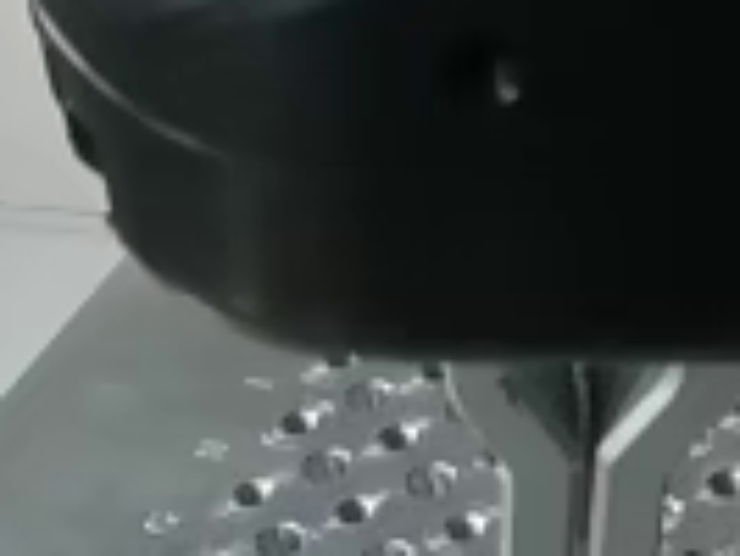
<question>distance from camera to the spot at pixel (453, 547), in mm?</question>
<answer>276 mm</answer>
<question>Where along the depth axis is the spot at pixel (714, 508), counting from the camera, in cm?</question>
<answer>27.4 cm</answer>
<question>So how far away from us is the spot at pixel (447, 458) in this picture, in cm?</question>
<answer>29.5 cm</answer>
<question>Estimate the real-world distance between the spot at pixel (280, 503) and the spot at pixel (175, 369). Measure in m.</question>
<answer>0.049 m</answer>
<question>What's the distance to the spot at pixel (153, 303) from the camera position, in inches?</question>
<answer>13.8 in</answer>
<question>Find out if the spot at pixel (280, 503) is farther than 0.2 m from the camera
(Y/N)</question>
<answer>Y</answer>
